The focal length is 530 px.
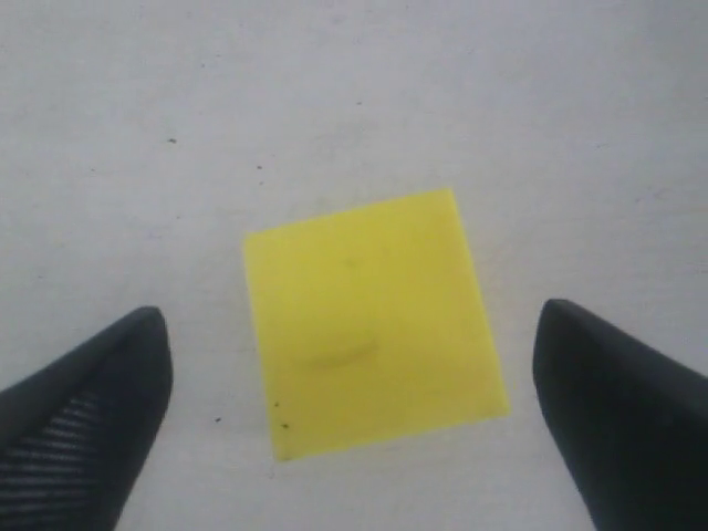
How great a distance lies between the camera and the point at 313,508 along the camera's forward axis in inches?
7.34

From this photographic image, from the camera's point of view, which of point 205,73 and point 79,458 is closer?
point 79,458

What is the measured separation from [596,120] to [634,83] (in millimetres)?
22

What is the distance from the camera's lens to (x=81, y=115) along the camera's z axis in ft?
0.79

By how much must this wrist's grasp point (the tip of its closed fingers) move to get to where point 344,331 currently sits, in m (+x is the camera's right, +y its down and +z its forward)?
(0.000, -0.004, 0.024)

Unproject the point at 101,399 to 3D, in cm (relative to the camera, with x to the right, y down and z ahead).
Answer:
(-4.2, 2.7, 9.2)

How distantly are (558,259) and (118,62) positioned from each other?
0.683 ft

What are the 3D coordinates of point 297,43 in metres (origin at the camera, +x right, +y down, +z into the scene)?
(-0.022, -0.088, 0.238)

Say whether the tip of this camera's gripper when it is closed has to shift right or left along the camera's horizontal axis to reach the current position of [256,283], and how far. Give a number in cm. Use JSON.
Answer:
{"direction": "left", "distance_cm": 2.5}

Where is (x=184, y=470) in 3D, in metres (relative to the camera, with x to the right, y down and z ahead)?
(-0.059, 0.083, 0.195)

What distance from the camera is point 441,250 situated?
148 mm

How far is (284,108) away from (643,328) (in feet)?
0.54

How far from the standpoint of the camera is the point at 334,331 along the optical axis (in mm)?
145

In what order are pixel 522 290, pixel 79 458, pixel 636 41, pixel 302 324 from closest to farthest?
pixel 79 458 < pixel 302 324 < pixel 522 290 < pixel 636 41

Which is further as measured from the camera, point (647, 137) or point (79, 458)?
point (647, 137)

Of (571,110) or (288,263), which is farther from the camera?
(571,110)

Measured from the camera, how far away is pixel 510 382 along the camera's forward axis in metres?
0.19

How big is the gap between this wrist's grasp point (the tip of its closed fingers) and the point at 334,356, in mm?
22

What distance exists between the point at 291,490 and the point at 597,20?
0.727 ft

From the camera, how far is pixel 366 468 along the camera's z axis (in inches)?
7.40

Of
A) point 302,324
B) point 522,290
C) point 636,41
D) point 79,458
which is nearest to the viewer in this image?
point 79,458

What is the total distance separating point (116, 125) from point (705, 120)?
242mm

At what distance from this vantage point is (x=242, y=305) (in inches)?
8.21

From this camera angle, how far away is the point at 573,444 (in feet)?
0.33

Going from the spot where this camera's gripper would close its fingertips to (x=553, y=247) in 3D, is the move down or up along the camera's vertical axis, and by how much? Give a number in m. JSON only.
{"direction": "up", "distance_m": 0.026}

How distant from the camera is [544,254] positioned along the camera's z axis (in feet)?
0.66

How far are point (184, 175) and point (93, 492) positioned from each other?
156 millimetres
